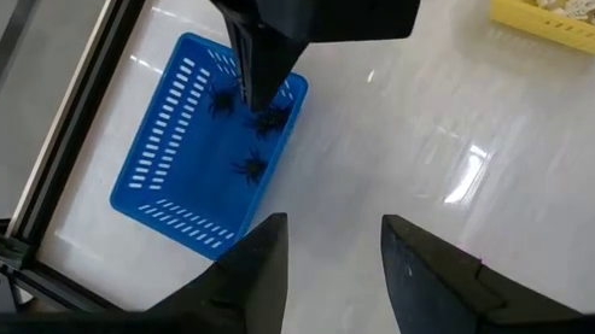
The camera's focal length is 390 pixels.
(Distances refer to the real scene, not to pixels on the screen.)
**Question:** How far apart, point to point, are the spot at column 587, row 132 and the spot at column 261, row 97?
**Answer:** 25.5 centimeters

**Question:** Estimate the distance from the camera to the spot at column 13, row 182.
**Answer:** 137.9 centimeters

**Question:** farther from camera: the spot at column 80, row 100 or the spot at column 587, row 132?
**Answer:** the spot at column 80, row 100

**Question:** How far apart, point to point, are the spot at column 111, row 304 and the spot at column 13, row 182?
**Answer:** 131.5 centimeters

